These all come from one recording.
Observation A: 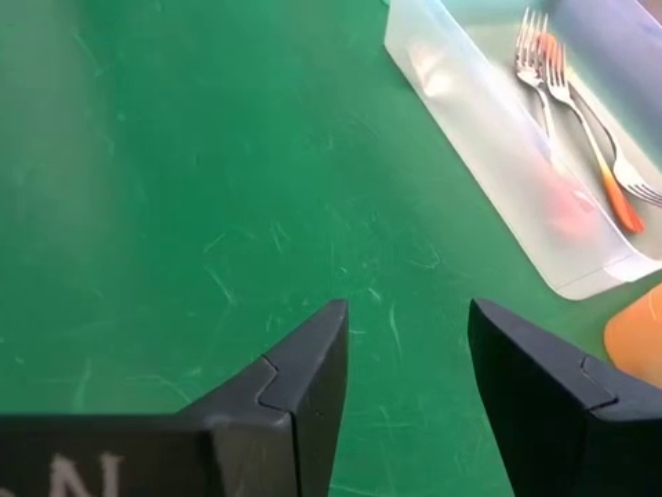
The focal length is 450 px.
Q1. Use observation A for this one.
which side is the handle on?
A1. right

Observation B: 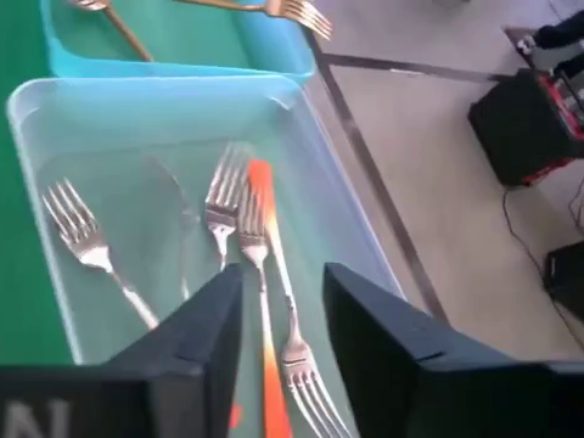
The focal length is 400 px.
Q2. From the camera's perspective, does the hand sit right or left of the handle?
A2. right

